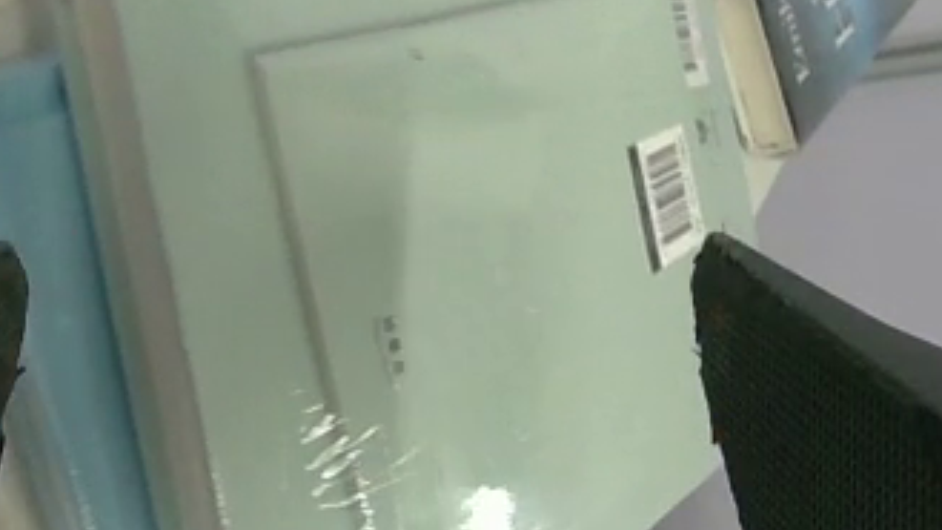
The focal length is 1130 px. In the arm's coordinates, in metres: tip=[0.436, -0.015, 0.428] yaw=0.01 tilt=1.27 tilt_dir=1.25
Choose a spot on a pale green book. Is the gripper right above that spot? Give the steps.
Pale green book: at (413, 164)
Spot straight below the gripper: (155, 287)
Error right in the picture ~ 0.055 m
Error up in the picture ~ 0.027 m
Picture right, in the arm's axes = (cos(yaw), sin(yaw)) = (cos(0.01), sin(0.01)) = (1.000, 0.010)
Picture up, in the arm's axes = (-sin(yaw), cos(yaw)) = (-0.010, 1.000)
Move = error right * picture right + error up * picture up = 0.055 * (1.000, 0.010) + 0.027 * (-0.010, 1.000) = (0.055, 0.028) m
New position = tip + move = (0.436, -0.015) + (0.055, 0.028) = (0.491, 0.013) m
Distance to move = sqrt(0.055**2 + 0.028**2) = 0.062 m
Lined up (within 0.02 m)? 0.062 >= 0.02, so no
